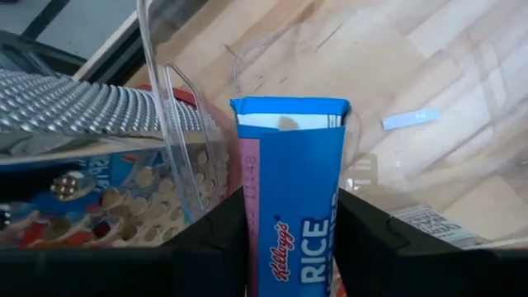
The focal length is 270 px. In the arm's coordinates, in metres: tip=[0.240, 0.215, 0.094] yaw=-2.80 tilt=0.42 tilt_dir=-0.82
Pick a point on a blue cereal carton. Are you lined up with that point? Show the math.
Blue cereal carton: pixel (290, 190)
Spot straight below the gripper: (290, 197)
Gap right in the image ~ 0.005 m
Gap up in the image ~ 0.008 m
Image right, in the arm's axes = (cos(yaw), sin(yaw)) = (cos(-2.80), sin(-2.80)) = (-0.942, -0.335)
Image up, in the arm's axes = (-sin(yaw), cos(yaw)) = (0.335, -0.942)
Move = gap right * image right + gap up * image up = 0.005 * (-0.942, -0.335) + 0.008 * (0.335, -0.942) = (-0.002, -0.009) m
Target = tip + move = (0.240, 0.215) + (-0.002, -0.009) = (0.238, 0.206) m
Length of the move = sqrt((-0.002)**2 + (-0.009)**2) = 0.009 m
Lined up (within 0.02 m)? 0.009 < 0.02, so yes
